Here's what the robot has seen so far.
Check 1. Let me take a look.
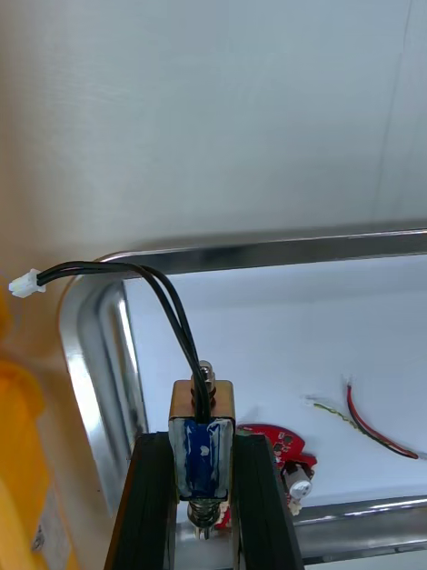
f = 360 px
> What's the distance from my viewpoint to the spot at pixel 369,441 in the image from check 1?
0.260m.
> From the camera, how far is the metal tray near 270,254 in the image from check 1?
0.159m.
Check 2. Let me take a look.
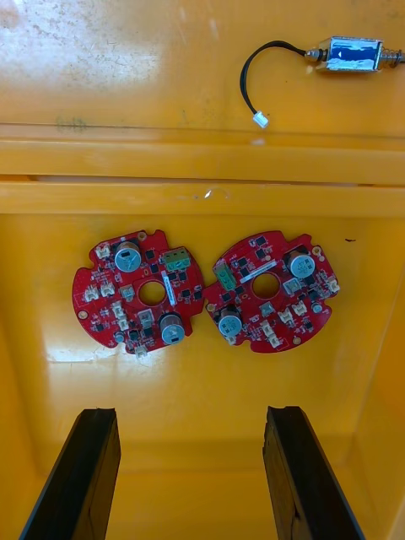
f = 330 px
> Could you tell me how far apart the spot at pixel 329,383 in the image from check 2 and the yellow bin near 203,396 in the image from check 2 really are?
0.111m.
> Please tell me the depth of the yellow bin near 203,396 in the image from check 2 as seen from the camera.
0.286m.
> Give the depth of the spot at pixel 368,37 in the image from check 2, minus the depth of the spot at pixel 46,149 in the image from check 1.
0.028m.
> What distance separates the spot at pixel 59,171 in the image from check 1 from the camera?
0.164m.
